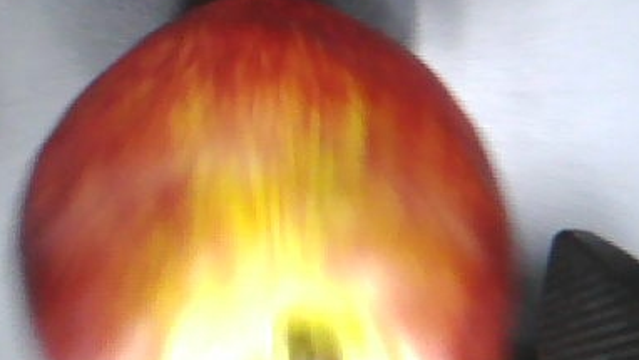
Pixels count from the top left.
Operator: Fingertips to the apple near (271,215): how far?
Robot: I estimate 2.9 cm.
